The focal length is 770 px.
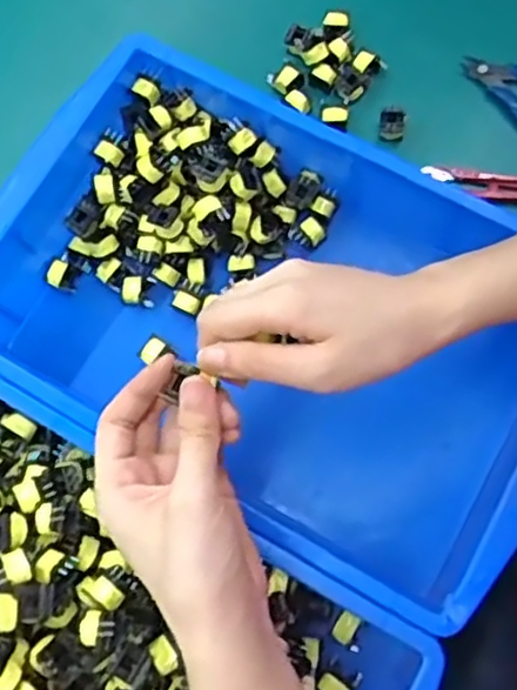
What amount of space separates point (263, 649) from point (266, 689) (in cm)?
1.6

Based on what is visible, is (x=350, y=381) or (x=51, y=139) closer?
(x=350, y=381)

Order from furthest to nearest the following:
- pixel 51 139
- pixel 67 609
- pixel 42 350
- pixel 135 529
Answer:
1. pixel 42 350
2. pixel 51 139
3. pixel 67 609
4. pixel 135 529

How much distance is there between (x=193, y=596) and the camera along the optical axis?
33.7 cm

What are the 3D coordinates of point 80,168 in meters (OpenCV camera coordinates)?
(-0.118, -0.118, 0.518)

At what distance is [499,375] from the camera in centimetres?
51.7

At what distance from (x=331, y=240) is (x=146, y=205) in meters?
0.133

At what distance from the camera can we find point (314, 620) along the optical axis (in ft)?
1.598

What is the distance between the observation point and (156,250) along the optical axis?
20.38 inches

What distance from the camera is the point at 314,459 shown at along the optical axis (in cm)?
52.2

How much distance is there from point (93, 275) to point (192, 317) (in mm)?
75

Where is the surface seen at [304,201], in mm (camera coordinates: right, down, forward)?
(32, -98, 520)

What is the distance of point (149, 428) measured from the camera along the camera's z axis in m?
0.396

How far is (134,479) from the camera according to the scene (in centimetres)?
36.7

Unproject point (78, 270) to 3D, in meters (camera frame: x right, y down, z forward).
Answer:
(-0.125, -0.052, 0.547)

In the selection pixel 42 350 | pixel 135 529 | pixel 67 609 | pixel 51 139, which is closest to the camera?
pixel 135 529

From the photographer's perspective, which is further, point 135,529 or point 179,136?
point 179,136

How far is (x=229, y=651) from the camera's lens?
339 millimetres

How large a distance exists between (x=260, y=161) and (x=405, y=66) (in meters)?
0.155

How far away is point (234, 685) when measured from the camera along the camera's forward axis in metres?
0.340

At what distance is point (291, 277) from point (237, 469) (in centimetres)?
18.6

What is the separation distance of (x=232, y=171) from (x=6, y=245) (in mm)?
149

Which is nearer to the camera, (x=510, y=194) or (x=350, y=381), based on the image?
(x=350, y=381)
